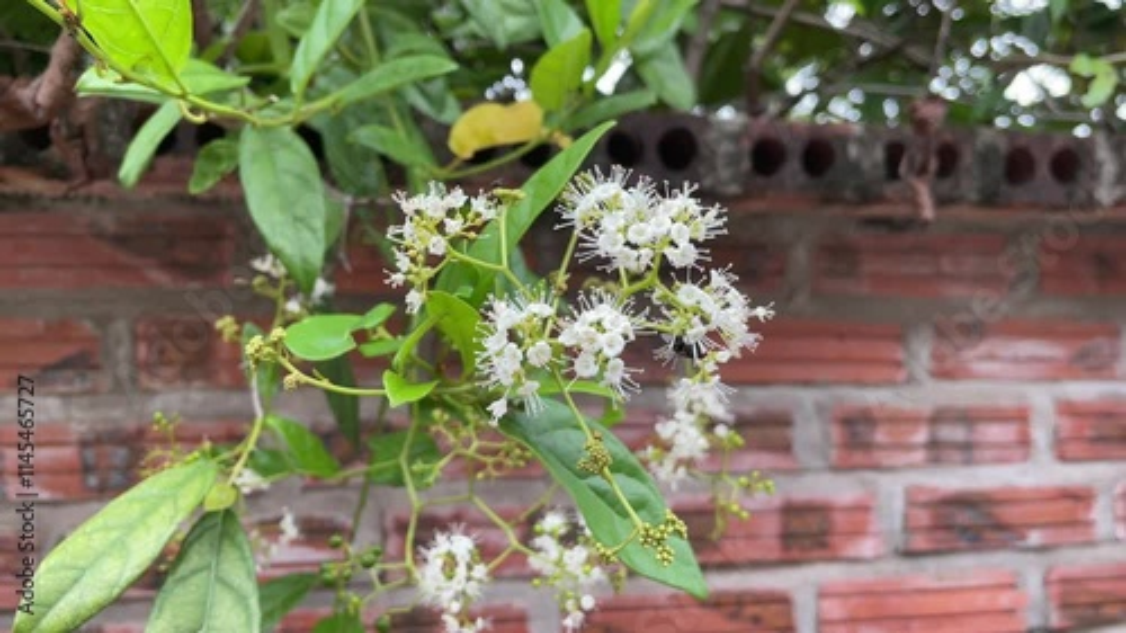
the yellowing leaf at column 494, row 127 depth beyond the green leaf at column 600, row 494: 11 cm
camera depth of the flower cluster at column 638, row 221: 58 cm
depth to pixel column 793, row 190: 75 cm
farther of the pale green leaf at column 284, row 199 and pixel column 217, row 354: pixel column 217, row 354
